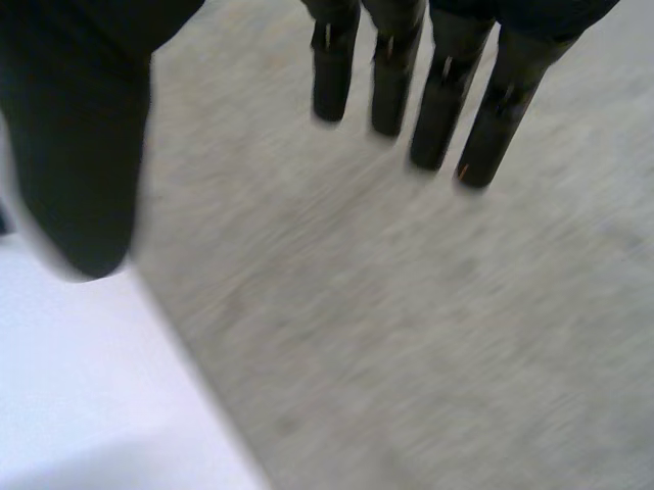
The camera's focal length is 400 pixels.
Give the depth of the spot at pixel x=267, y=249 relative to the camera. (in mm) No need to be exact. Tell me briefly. Roughly 613mm from the viewpoint.
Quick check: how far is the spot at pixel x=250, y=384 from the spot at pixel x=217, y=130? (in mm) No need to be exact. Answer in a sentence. The distance is about 416mm.
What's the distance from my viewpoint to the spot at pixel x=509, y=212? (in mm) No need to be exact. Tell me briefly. Around 540mm.
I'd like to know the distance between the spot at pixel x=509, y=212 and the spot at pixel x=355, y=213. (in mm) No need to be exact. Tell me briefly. Just about 210mm.
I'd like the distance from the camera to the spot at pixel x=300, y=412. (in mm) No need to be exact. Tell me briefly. 548mm, roughly.
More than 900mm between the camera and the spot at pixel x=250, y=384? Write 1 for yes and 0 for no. 0
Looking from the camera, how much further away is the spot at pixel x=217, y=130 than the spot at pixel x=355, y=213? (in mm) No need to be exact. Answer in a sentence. It's 91mm deeper.
